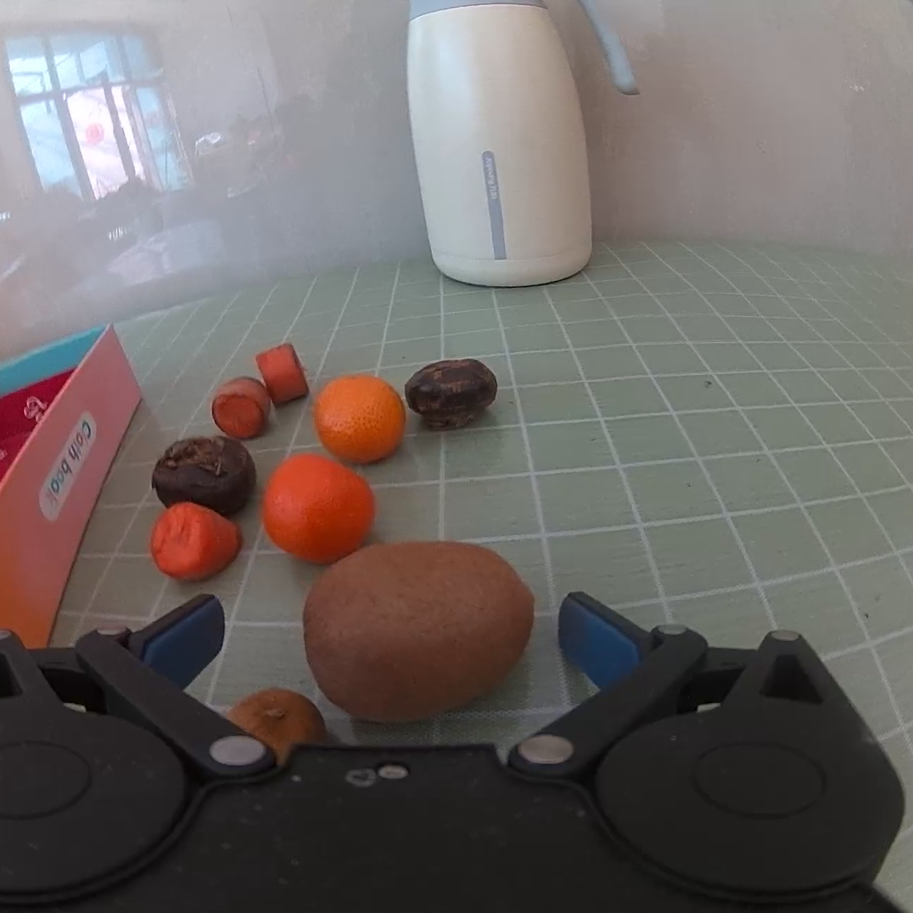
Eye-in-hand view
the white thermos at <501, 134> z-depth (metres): 0.28
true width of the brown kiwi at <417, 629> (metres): 0.06
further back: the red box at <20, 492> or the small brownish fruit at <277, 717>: red box
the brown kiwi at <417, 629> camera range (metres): 0.12
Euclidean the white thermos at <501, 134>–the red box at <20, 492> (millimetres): 341
